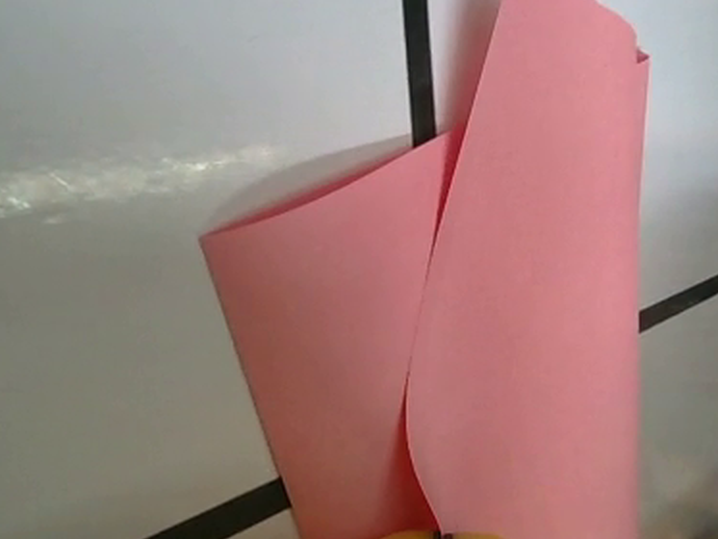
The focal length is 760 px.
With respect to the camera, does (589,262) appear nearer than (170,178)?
No

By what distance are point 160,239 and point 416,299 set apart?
0.029 meters

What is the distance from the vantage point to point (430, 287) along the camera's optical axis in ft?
0.284

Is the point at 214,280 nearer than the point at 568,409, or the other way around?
the point at 214,280

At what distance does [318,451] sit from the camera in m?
0.082

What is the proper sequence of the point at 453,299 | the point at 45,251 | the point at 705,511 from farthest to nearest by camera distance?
the point at 705,511 > the point at 453,299 > the point at 45,251

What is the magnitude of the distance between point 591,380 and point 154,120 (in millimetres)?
65

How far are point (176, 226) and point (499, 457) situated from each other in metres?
0.050

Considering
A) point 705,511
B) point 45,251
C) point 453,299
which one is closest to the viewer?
point 45,251

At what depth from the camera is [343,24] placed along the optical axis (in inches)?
3.14

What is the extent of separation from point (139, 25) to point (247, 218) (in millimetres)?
20

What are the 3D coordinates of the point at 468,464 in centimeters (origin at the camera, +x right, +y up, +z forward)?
(1.4, -2.4, 9.2)

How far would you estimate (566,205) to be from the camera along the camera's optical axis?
0.093m

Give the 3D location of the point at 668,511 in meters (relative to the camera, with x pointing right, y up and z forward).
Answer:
(0.060, -0.047, 0.141)

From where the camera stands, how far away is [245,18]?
7.3 cm

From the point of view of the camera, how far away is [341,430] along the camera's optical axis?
3.24 inches

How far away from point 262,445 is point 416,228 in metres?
0.028

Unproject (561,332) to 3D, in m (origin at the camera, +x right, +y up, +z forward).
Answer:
(0.026, -0.008, 0.096)

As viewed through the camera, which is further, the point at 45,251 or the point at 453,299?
the point at 453,299

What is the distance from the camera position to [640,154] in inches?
4.06

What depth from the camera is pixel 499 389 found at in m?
0.093

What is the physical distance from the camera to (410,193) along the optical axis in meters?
0.084
